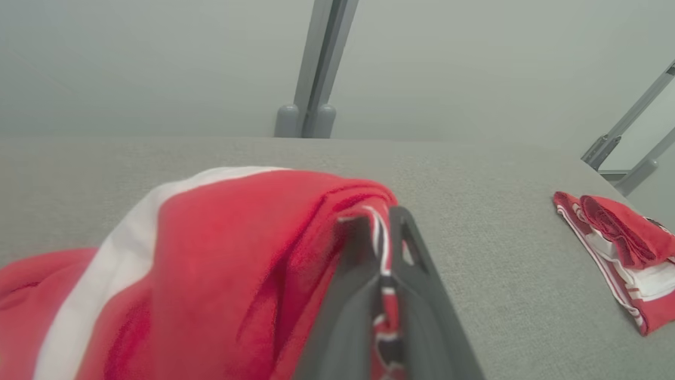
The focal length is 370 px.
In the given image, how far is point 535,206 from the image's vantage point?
1.485 feet

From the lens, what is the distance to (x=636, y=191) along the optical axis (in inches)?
40.88

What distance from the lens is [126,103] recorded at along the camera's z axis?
2.032 ft

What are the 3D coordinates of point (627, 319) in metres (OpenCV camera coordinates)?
(0.299, 0.137, 0.355)

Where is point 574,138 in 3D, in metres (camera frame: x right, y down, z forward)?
(0.737, -0.156, 1.071)

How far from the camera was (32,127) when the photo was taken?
607mm

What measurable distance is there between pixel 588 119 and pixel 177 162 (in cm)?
111.7

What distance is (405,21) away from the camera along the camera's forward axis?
2.090ft

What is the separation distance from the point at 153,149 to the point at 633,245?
0.51m

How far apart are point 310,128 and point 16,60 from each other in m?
0.44

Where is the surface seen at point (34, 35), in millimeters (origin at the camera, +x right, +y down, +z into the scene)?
(-391, -201, 510)

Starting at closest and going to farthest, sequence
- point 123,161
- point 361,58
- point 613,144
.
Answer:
point 123,161 → point 361,58 → point 613,144

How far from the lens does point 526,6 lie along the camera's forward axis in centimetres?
66.6

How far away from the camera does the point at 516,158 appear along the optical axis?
535 millimetres

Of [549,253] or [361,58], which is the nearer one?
[549,253]

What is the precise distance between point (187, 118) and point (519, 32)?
2.157 feet

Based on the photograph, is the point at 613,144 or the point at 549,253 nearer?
the point at 549,253

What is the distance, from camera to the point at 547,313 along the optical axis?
330 mm

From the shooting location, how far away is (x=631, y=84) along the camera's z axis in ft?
3.06

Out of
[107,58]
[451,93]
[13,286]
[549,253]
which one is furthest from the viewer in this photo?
[451,93]

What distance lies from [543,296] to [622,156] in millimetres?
1045

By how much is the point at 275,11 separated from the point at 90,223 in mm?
407

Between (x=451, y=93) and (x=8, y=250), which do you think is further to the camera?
(x=451, y=93)
